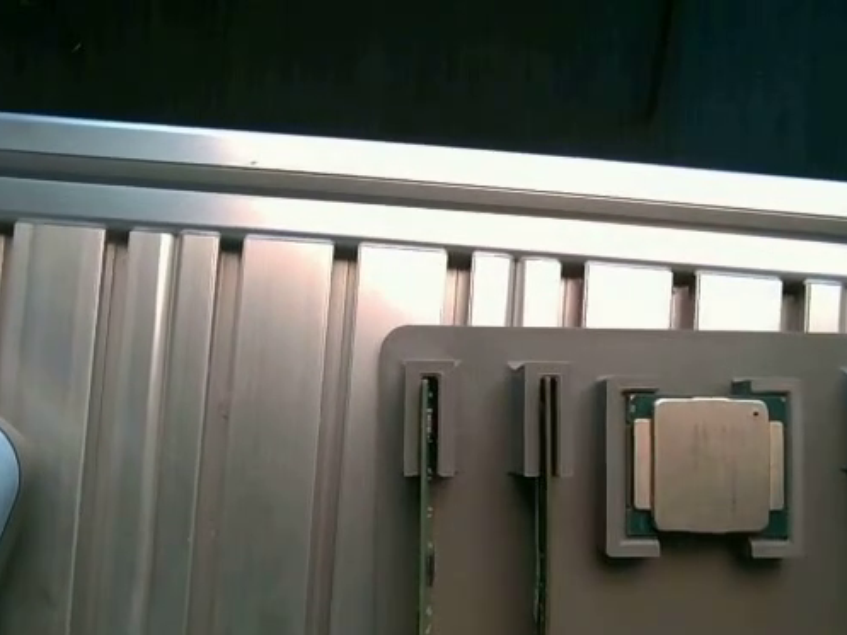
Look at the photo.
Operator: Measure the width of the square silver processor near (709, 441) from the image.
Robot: About 3.8 centimetres
